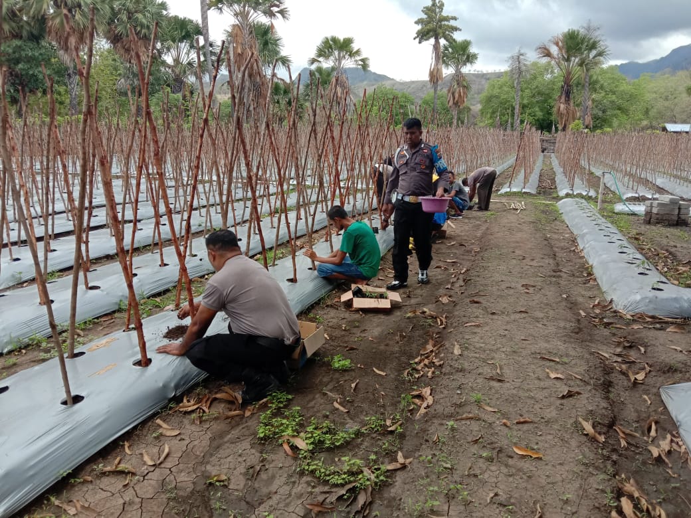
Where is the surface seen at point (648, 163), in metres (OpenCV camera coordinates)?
(8.83, -2.80, 12.73)

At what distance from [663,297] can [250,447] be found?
10.2 feet

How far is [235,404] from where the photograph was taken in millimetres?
2223

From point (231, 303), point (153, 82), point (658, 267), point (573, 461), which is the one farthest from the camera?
point (153, 82)

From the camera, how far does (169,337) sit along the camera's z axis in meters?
2.56

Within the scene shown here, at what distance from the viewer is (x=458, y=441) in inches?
75.6

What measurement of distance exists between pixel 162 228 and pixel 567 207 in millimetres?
6380

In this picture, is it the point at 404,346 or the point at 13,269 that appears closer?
the point at 404,346

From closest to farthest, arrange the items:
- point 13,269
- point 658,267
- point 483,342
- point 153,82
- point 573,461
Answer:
point 573,461, point 483,342, point 13,269, point 658,267, point 153,82

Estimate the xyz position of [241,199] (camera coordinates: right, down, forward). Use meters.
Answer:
(-1.85, -1.06, 7.77)

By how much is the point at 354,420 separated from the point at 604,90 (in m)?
44.6

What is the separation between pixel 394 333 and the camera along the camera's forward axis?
3.09 metres

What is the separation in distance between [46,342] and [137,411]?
1243 mm

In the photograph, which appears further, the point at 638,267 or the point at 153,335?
the point at 638,267

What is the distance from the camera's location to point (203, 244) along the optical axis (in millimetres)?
4625

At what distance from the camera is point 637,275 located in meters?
3.67

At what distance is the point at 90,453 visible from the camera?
1798 millimetres

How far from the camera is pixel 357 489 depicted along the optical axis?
5.49ft

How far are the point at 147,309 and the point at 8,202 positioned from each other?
4.17 meters

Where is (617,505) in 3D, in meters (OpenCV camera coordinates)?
(0.99, 0.90, 1.59)

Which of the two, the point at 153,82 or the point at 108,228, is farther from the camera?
the point at 153,82

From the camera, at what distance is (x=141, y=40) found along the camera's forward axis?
18562 mm

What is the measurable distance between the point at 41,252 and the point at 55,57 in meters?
17.2
